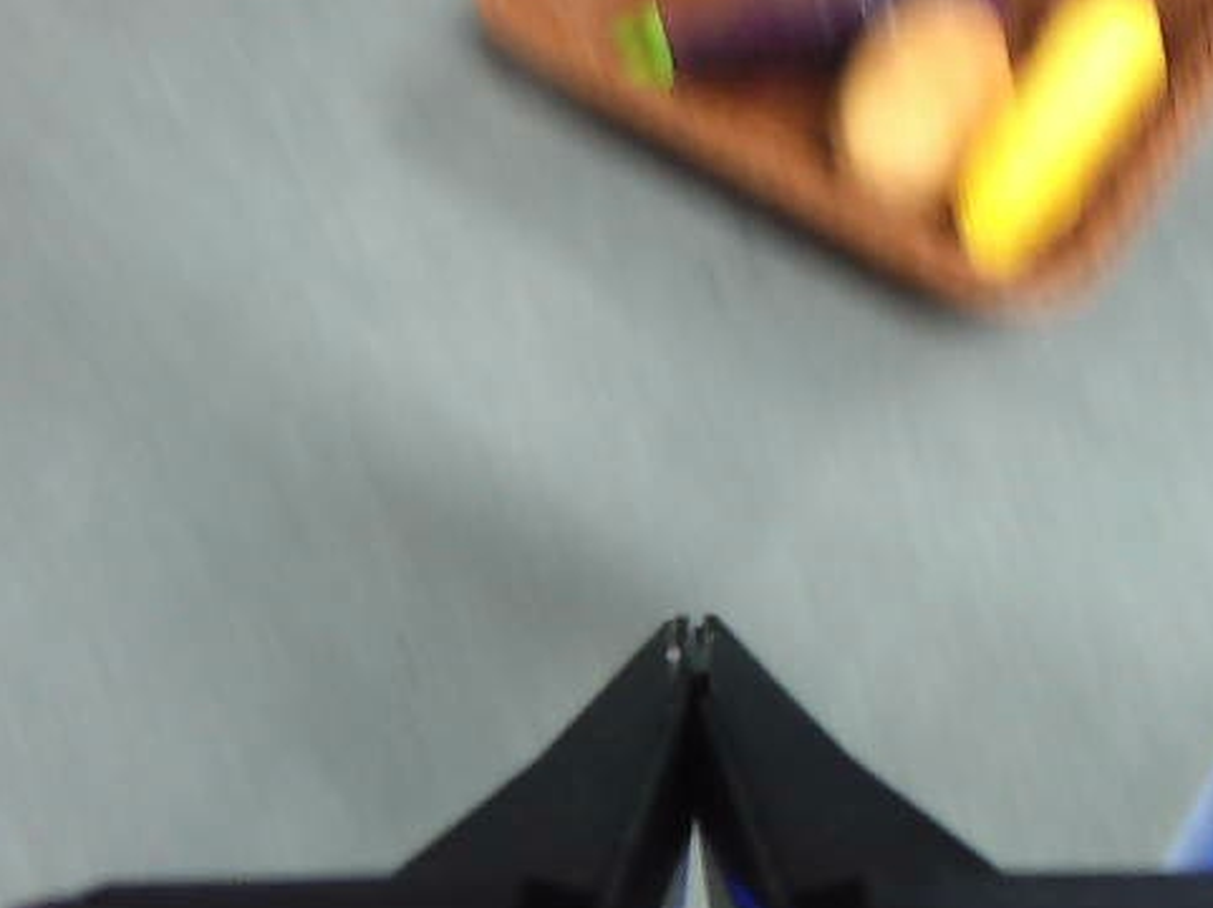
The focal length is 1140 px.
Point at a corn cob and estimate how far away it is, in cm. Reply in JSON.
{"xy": [1065, 114], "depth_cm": 43.9}
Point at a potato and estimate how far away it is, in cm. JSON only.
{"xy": [921, 89], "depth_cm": 45.0}
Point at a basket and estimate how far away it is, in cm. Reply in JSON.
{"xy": [598, 56], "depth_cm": 47.7}
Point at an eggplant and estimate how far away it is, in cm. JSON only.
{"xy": [813, 6], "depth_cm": 49.4}
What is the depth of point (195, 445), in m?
0.475
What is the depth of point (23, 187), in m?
0.550
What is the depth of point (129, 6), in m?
0.599
